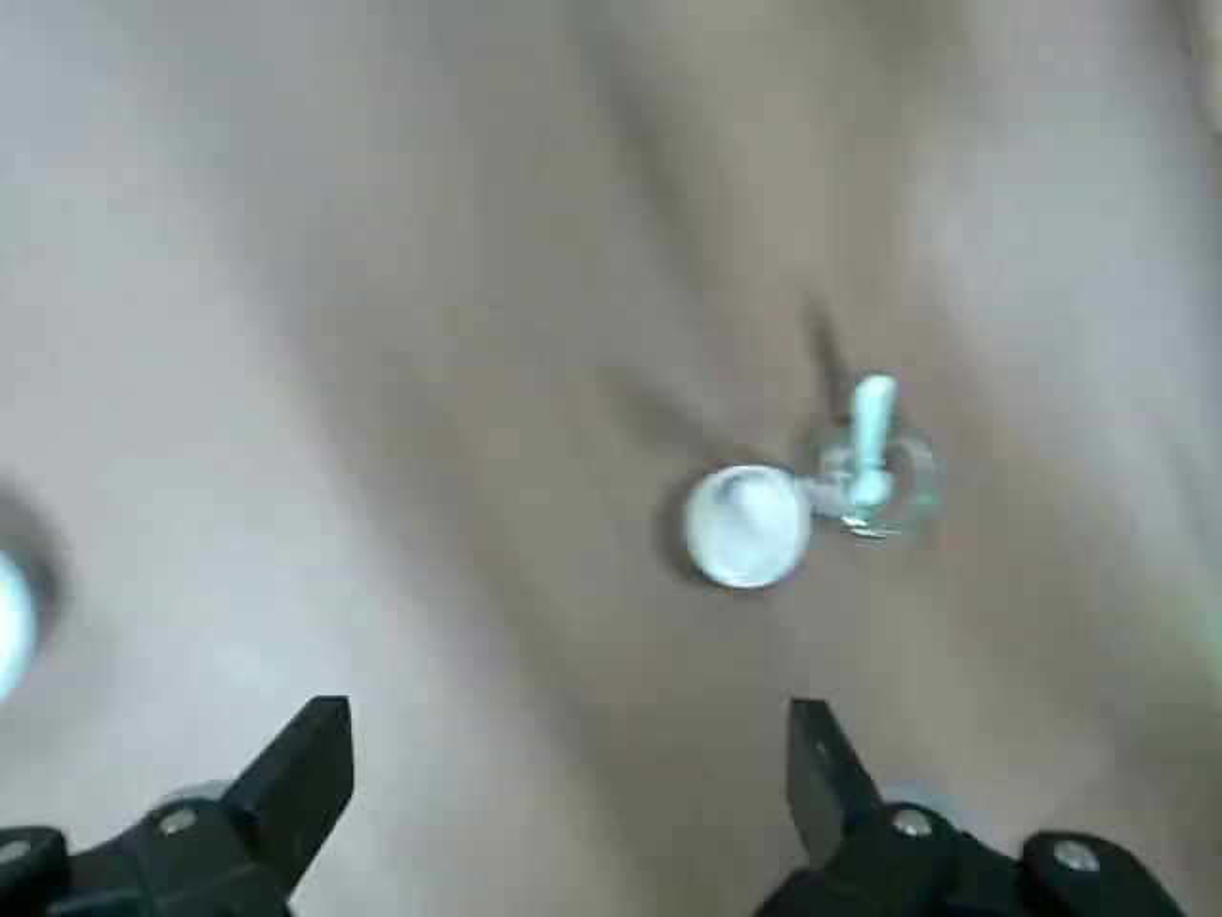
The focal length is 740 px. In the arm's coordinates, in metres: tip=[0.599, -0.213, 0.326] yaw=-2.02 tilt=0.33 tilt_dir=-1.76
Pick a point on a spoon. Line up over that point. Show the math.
Spoon: pixel (871, 411)
Spot straight below the gripper: (447, 528)
Gap right in the picture ~ 0.236 m
Gap up in the picture ~ 0.072 m
Picture right, in the arm's axes = (cos(yaw), sin(yaw)) = (cos(-2.02), sin(-2.02)) = (-0.434, -0.901)
Picture up, in the arm's axes = (-sin(yaw), cos(yaw)) = (0.901, -0.434)
Move = gap right * picture right + gap up * picture up = 0.236 * (-0.434, -0.901) + 0.072 * (0.901, -0.434) = (-0.038, -0.244) m
Goal = tip + move = (0.599, -0.213) + (-0.038, -0.244) = (0.561, -0.457) m
Length of the move = sqrt((-0.038)**2 + (-0.244)**2) = 0.247 m
Lined up before the move (within 0.02 m)? 0.247 >= 0.02, so no
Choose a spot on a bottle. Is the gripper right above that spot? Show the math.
Bottle: pixel (877, 480)
Spot straight below the gripper: (447, 528)
Gap right in the picture ~ 0.284 m
Gap up in the picture ~ 0.028 m
Picture right, in the arm's axes = (cos(yaw), sin(yaw)) = (cos(-2.02), sin(-2.02)) = (-0.434, -0.901)
Picture up, in the arm's axes = (-sin(yaw), cos(yaw)) = (0.901, -0.434)
Move = gap right * picture right + gap up * picture up = 0.284 * (-0.434, -0.901) + 0.028 * (0.901, -0.434) = (-0.098, -0.268) m
Goal = tip + move = (0.599, -0.213) + (-0.098, -0.268) = (0.501, -0.481) m
Length of the move = sqrt((-0.098)**2 + (-0.268)**2) = 0.285 m
Lined up (within 0.02 m)? 0.285 >= 0.02, so no
